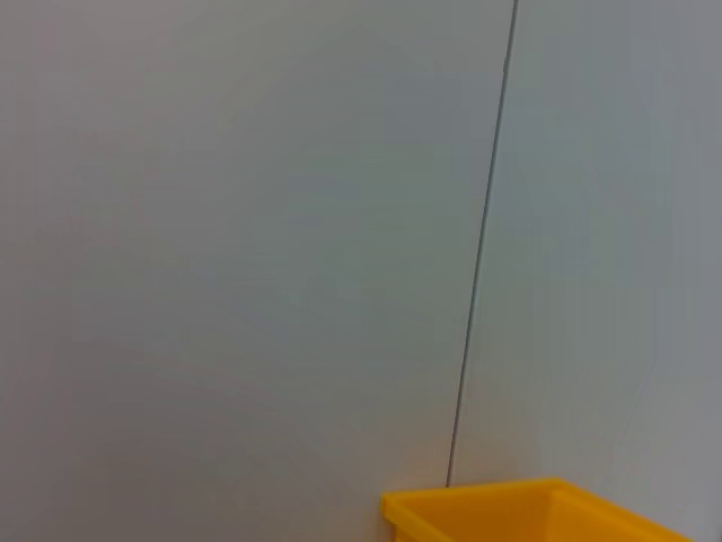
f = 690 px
Q1. Report the point-to-point distance between the spot at (686,304) and the pale grey wall at (226,226).
A) 41.7 centimeters
B) 23.7 centimeters
C) 13.5 centimeters
D) 73.1 centimeters
A1. A) 41.7 centimeters

Q2. how about the pale grey wall at (226,226), is it farther than 16 centimeters from the camera
A) No
B) Yes
A2. B) Yes

Q3. Would you say the spot at (160,112) lies more than 70 centimeters from where the camera is?
A) No
B) Yes
A3. A) No

